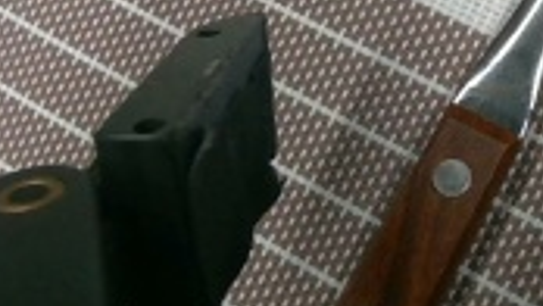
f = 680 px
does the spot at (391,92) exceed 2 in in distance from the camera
Yes.
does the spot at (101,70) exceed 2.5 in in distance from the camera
Yes.
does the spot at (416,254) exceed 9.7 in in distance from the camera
No.
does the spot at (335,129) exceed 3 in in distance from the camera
Yes.
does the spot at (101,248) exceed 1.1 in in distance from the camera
Yes.
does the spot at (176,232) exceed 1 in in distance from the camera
Yes.
